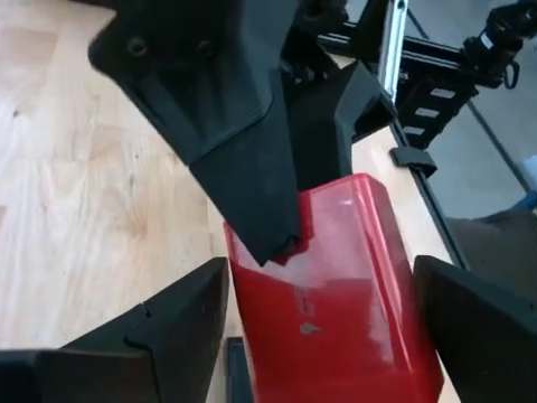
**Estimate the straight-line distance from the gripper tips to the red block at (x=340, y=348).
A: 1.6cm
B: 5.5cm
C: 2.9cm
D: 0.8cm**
C

